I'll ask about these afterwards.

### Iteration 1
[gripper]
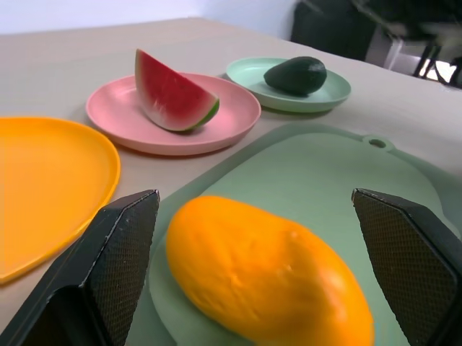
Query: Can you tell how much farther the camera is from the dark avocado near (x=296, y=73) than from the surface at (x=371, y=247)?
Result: 29.5 cm.
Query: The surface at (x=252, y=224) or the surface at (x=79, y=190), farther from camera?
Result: The surface at (x=79, y=190).
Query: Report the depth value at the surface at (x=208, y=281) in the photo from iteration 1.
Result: 11.6 cm.

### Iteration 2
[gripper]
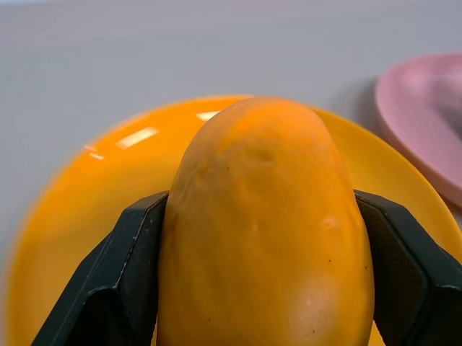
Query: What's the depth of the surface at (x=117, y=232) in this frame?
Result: 6.9 cm.
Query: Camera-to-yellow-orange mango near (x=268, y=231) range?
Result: 6.3 cm.
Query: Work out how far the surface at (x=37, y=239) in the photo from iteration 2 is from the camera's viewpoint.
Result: 13.5 cm.
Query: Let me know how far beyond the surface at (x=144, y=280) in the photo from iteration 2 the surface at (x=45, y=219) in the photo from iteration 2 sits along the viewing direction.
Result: 7.4 cm.
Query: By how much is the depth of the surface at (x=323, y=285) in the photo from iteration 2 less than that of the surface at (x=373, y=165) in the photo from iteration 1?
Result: 22.7 cm.
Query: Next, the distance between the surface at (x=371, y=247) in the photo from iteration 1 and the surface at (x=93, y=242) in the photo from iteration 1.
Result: 8.1 cm.
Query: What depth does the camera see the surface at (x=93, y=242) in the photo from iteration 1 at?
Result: 6.3 cm.
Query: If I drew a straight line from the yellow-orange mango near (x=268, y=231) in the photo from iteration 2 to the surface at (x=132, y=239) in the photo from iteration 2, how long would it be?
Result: 3.1 cm.
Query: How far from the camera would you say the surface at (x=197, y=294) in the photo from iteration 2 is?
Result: 6.4 cm.
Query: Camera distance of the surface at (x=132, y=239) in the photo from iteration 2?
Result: 6.5 cm.
